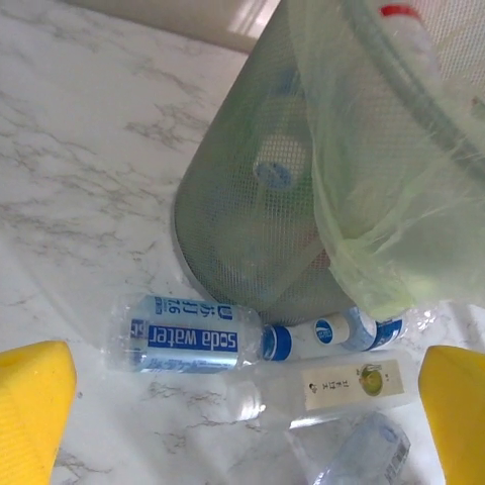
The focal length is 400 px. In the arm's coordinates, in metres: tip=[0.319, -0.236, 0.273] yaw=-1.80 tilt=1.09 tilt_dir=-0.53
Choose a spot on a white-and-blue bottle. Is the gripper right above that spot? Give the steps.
White-and-blue bottle: at (335, 331)
Spot straight below the gripper: (77, 421)
Offset right in the picture ≈ 0.223 m
Offset up in the picture ≈ 0.090 m
Picture right, in the arm's axes = (cos(yaw), sin(yaw)) = (cos(-1.80), sin(-1.80)) = (-0.227, -0.974)
Picture up, in the arm's axes = (-sin(yaw), cos(yaw)) = (0.974, -0.227)
Move = offset right × picture right + offset up × picture up = 0.223 × (-0.227, -0.974) + 0.090 × (0.974, -0.227) = (0.037, -0.238) m
Goal = tip + move = (0.319, -0.236) + (0.037, -0.238) = (0.356, -0.474) m
Distance to move = √(0.037² + (-0.238)²) = 0.241 m
Lined up (within 0.02 m)? 0.241 ≥ 0.02, so no
